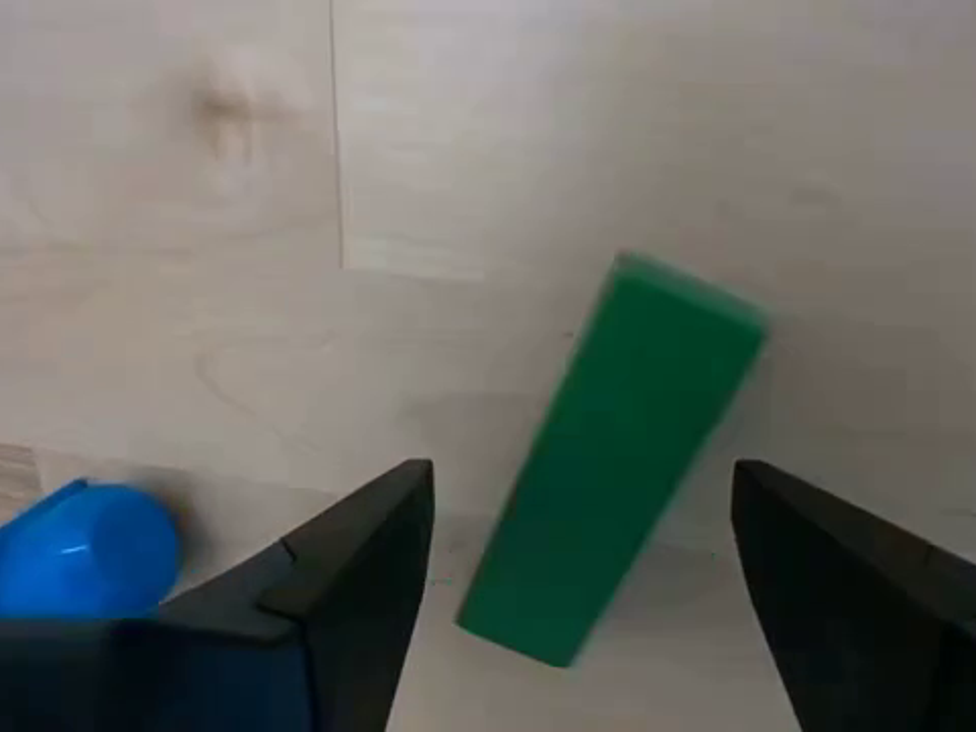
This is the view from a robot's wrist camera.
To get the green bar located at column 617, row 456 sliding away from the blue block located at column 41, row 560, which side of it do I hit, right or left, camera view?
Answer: Left.
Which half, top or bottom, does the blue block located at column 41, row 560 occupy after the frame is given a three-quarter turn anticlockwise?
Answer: Top.
